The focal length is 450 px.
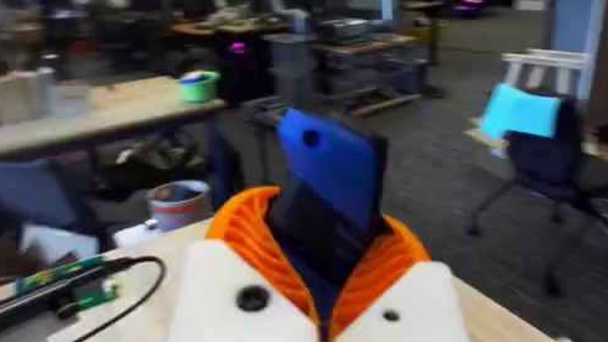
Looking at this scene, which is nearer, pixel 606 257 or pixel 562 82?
pixel 606 257

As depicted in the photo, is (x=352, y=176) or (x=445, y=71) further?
(x=445, y=71)

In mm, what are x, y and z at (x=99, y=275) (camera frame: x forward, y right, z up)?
(422, -187, -96)

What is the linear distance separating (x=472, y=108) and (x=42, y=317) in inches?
187.76

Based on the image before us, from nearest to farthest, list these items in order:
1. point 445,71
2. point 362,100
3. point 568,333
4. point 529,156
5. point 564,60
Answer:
point 568,333 < point 529,156 < point 564,60 < point 362,100 < point 445,71

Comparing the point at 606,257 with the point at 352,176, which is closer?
the point at 352,176

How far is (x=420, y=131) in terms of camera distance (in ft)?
13.53

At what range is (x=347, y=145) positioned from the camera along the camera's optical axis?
16.6 centimetres

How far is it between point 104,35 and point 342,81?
3081mm

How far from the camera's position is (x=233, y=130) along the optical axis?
410.2 centimetres

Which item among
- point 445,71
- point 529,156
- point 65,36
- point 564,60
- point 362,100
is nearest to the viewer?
point 529,156

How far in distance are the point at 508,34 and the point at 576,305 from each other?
451.9cm

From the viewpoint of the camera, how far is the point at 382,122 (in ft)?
14.54

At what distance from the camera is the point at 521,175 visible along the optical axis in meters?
2.17

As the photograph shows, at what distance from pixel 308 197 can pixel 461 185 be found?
3119mm

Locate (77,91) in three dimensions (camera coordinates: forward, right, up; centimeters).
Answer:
(256.9, -125.8, 44.4)

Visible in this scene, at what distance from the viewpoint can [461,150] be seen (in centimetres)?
367.5

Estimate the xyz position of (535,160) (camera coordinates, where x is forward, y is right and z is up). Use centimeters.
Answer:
(207.5, 107.7, 4.9)

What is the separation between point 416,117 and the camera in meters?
4.50

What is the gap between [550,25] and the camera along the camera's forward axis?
345.1 cm

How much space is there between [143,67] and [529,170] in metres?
4.52

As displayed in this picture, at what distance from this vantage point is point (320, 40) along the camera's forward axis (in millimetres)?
4076

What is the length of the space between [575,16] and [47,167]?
3.44m
